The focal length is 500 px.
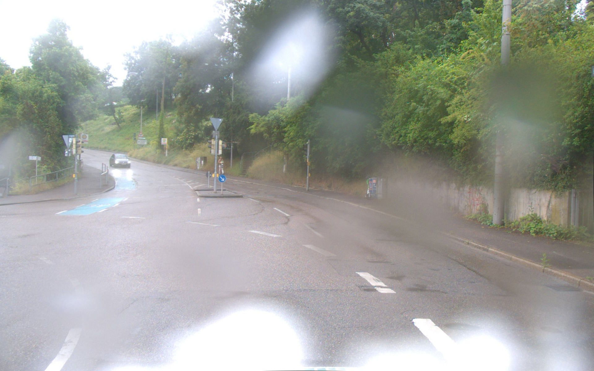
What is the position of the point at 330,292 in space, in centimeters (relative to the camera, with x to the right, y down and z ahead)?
(39, 144, 686)

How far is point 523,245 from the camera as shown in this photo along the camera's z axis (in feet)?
36.5

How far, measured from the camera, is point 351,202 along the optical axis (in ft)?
81.0

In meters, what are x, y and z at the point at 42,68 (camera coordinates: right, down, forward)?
(-19.04, -7.97, 36.65)

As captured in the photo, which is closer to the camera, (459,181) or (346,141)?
(459,181)

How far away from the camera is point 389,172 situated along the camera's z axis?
1033 inches

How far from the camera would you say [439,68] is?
18412 millimetres

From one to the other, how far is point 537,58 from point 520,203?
414 cm

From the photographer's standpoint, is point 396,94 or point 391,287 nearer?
point 391,287

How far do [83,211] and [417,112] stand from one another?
1384 centimetres

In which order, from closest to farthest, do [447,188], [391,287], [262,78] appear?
[391,287], [447,188], [262,78]

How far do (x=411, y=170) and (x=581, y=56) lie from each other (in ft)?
40.2

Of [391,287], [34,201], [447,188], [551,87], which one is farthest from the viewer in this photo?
[34,201]

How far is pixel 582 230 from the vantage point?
473 inches

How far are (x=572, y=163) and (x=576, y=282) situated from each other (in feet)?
18.5

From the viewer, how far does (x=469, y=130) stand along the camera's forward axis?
16512 mm

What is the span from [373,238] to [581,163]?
5.46 metres

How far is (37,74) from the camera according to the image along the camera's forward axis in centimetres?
3629

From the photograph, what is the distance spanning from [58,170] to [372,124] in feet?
77.9

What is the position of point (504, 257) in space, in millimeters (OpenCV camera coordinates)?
(4191, 1468, 10320)

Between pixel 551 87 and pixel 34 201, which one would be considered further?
pixel 34 201

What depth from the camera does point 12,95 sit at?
113 ft

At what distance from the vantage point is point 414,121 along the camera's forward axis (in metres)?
20.1
